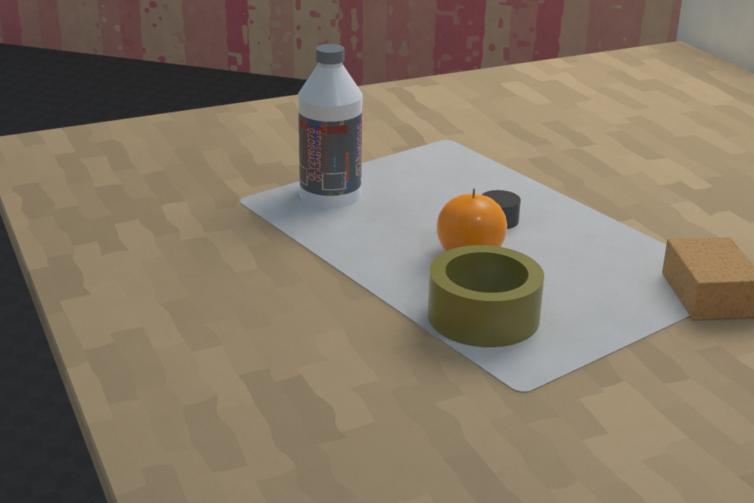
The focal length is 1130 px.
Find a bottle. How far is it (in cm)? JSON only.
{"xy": [330, 133], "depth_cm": 121.1}
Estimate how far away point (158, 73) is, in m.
4.387
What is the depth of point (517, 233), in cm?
120.8
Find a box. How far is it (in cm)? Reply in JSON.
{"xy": [710, 277], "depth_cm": 104.7}
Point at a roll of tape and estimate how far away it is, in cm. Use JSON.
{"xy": [484, 310], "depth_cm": 99.1}
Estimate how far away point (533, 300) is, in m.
1.008
